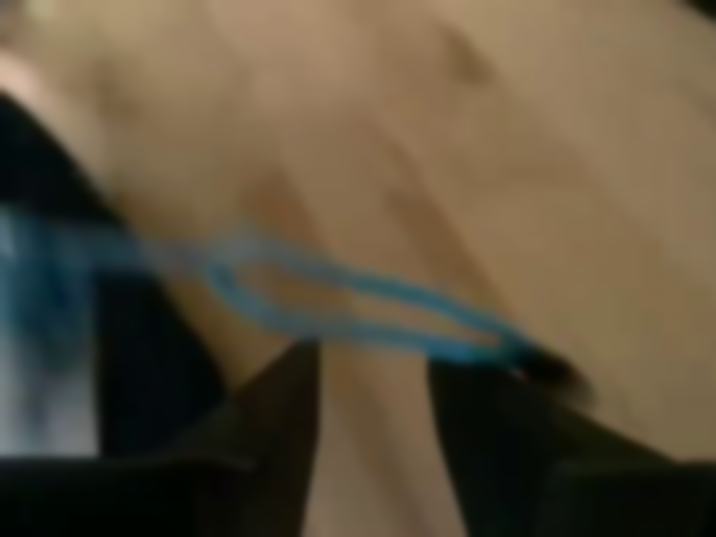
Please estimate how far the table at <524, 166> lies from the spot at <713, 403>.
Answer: 8.7 cm
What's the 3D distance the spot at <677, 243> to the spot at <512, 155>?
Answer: 5.7 cm
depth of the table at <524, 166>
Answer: 16.7 cm
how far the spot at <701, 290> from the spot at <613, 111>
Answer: 6.3 cm
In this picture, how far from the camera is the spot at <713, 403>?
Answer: 12.5 cm
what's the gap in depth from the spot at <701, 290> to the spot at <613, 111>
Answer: 2.6 cm
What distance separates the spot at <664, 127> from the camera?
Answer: 15.1 cm
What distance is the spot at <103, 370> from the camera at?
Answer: 17.7 cm
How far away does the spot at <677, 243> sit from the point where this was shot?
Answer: 14.0 cm
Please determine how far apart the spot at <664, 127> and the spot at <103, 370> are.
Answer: 20.9 cm
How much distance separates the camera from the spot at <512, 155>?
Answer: 17.0 cm
